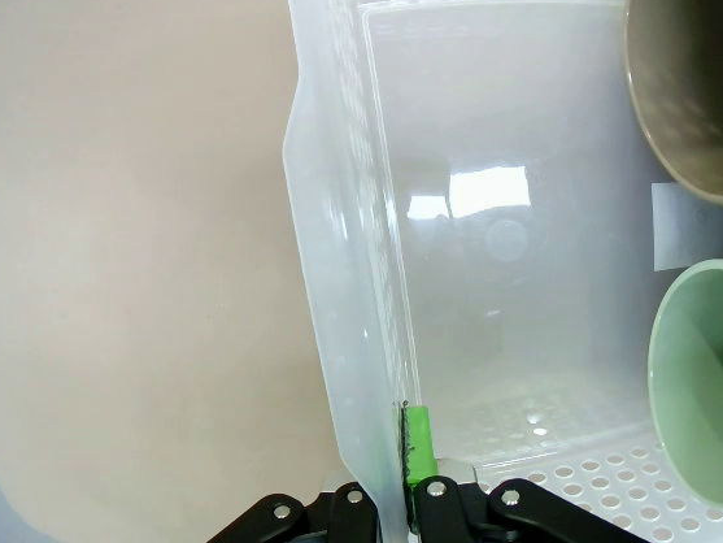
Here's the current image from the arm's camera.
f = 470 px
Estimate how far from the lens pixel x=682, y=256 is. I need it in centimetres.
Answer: 20 centimetres
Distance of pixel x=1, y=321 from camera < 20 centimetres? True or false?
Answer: False
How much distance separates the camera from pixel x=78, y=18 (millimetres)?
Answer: 223 millimetres
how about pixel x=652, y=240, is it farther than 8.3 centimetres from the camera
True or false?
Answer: True
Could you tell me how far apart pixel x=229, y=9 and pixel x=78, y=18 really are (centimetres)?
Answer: 11 centimetres
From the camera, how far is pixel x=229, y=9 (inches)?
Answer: 8 inches
